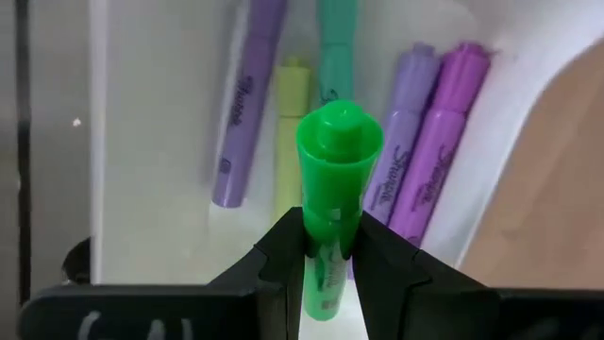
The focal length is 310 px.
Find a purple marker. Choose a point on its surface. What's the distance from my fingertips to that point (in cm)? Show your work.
Where the fingertips would meet: pixel (332, 226), depth ~ 11.0 cm
Purple marker: pixel (238, 127), depth ~ 15.6 cm
Forward = object depth - fingertip depth = 15.6 - 11.0 = 4.6 cm
Right of the fingertips ~ -4.3 cm
Down from the fingertips ~ -4.2 cm
Distance = sqrt(forward**2 + right**2 + down**2) = sqrt(4.6**2 + (-4.3)**2 + (-4.2)**2) = 7.6 cm
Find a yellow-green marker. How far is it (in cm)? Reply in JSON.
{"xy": [293, 75], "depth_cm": 14.3}
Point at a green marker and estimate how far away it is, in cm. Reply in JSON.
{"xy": [341, 135], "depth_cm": 6.2}
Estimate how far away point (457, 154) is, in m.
0.140
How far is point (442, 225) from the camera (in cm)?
15.0
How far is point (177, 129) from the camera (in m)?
0.139
